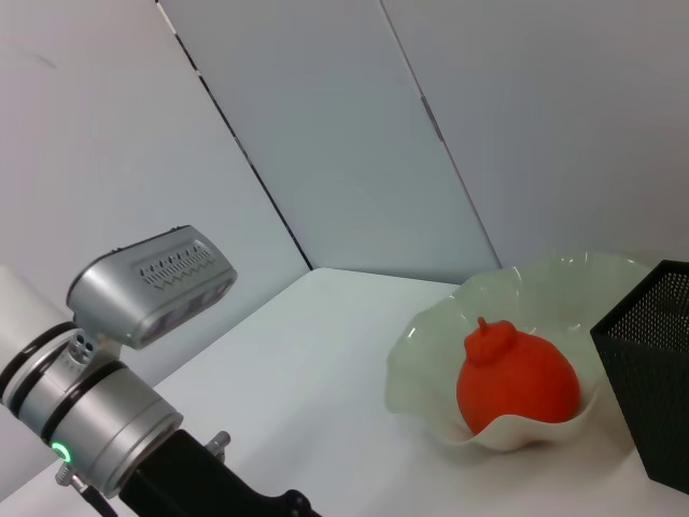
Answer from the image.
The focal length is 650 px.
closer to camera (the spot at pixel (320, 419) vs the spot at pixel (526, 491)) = spot at pixel (526, 491)
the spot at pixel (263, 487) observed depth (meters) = 0.57
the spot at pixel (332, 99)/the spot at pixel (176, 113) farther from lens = spot at pixel (176, 113)
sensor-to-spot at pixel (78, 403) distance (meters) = 0.33
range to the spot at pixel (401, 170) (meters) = 0.70
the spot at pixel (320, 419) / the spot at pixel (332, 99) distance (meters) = 0.34
